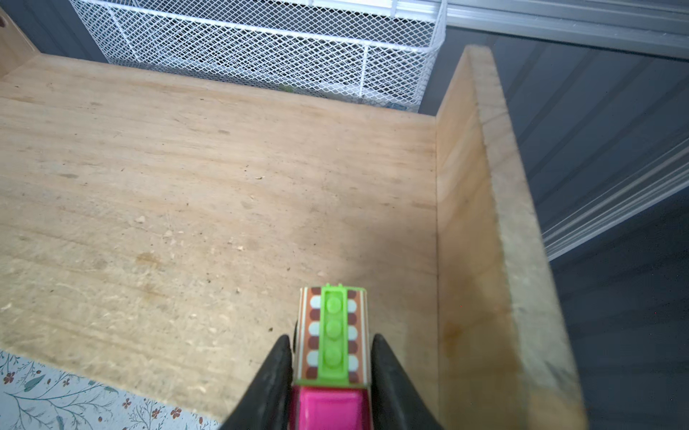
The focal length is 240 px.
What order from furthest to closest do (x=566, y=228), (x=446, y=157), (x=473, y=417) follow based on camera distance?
(x=566, y=228), (x=446, y=157), (x=473, y=417)

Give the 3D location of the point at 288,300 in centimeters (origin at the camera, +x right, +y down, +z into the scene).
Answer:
(-2.1, 4.2, 11.9)

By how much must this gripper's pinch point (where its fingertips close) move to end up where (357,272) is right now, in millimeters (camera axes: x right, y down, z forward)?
(14, -20, 32)

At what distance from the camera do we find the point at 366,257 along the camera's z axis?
0.130m

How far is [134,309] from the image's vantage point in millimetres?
116

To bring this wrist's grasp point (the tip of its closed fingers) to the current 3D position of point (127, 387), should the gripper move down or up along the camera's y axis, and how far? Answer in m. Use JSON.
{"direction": "down", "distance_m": 0.020}

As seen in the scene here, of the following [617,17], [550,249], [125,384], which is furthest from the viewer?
[550,249]

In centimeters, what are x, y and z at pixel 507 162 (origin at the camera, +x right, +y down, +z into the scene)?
(7.1, -1.8, 9.7)

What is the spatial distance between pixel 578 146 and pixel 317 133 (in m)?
0.436

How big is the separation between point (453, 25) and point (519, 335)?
0.320m

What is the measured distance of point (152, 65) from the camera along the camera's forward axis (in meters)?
0.281

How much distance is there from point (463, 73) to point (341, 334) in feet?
0.498

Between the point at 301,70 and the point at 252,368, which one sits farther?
the point at 301,70

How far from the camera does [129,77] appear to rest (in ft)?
0.696

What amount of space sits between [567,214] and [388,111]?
52.8cm

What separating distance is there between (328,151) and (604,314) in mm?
573

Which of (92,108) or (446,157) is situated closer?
(446,157)

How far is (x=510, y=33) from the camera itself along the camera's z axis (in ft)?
0.869

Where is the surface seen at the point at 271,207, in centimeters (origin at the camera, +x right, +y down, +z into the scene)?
(-3.7, -0.1, 14.6)

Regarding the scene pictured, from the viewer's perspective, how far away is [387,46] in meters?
0.209

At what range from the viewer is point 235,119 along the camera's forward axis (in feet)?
0.609

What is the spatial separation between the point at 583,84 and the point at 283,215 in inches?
16.29

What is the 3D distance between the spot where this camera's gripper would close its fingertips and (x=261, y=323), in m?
0.037

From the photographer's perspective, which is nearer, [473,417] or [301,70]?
[473,417]

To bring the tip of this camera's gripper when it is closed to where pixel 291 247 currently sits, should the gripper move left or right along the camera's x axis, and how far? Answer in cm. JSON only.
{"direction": "left", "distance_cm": 2.1}

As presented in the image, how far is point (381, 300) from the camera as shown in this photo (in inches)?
4.69

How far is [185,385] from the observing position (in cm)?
10.1
